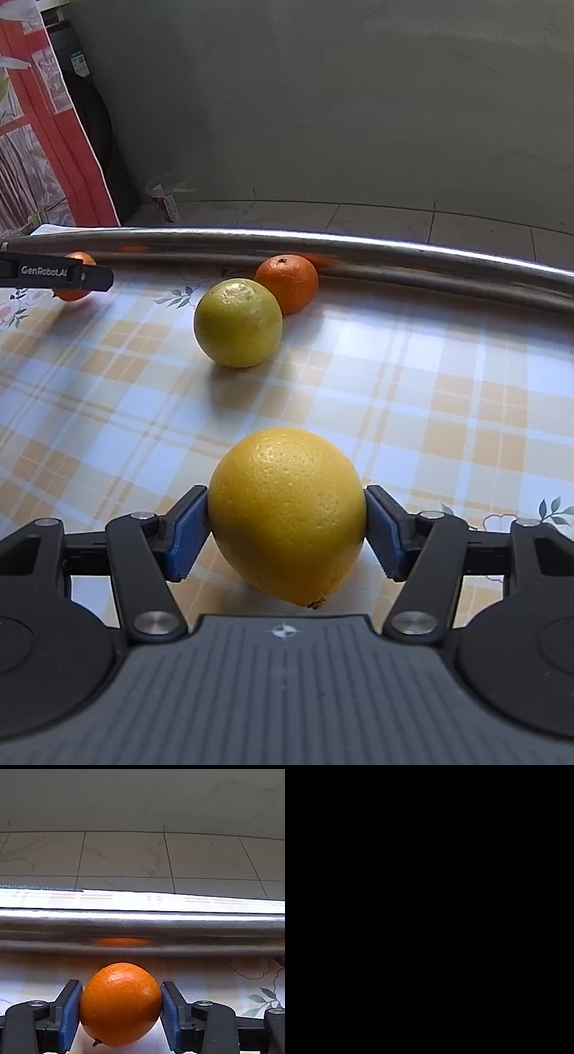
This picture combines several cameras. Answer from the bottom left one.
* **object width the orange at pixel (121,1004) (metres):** 0.035
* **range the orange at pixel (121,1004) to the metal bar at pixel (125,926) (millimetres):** 74
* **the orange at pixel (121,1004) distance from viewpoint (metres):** 0.122
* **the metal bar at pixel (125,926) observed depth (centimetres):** 19.2
